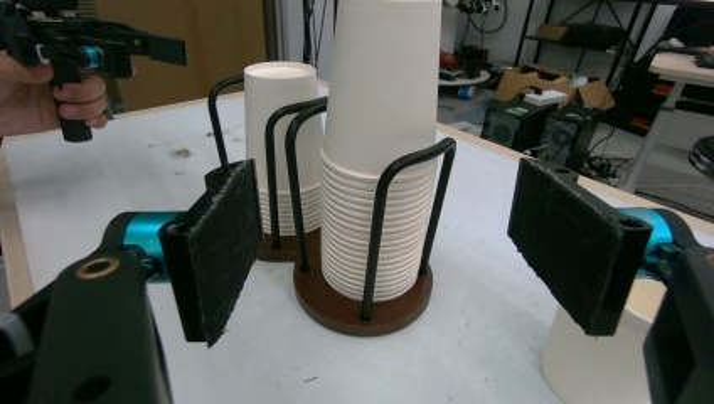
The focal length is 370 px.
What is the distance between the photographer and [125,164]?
1.450 ft

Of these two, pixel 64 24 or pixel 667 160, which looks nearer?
pixel 64 24

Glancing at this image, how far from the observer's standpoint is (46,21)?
0.297 metres

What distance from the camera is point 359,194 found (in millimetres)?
213

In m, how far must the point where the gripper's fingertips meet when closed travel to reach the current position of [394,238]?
0.120

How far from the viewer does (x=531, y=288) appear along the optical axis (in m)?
0.292

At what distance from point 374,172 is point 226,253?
5.22 inches

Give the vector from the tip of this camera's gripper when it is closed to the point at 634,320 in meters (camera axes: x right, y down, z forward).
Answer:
(0.117, 0.047, 0.052)

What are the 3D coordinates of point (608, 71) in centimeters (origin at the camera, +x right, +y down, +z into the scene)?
(200.7, -103.5, 289.0)

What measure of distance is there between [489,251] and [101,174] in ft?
1.409

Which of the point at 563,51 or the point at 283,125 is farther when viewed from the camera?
the point at 563,51

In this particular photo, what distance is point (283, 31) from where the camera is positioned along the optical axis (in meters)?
2.027

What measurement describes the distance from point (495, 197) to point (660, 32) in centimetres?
297.8

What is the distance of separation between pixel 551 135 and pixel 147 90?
194.5 cm

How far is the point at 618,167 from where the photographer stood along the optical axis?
5.964 ft

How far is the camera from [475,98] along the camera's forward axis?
3012 mm

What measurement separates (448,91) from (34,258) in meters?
3.122

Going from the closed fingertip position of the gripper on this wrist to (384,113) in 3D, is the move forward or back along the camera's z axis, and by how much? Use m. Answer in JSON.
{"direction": "forward", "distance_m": 0.080}

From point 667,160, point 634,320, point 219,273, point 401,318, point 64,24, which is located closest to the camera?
point 219,273

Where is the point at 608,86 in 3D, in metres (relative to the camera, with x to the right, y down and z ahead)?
(1.898, -0.865, 2.734)

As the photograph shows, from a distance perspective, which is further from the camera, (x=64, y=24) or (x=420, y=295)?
(x=64, y=24)

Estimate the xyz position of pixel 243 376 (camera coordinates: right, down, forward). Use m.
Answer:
(-0.068, 0.106, 0.220)

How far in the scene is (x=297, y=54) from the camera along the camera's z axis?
6.991ft

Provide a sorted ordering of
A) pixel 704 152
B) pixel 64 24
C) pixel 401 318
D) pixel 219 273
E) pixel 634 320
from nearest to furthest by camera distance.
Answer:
pixel 219 273, pixel 634 320, pixel 401 318, pixel 64 24, pixel 704 152

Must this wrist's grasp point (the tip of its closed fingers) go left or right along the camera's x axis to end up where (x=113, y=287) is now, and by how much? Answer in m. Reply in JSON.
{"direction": "left", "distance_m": 0.049}

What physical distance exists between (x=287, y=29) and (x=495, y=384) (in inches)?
84.78

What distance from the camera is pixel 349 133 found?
202 mm
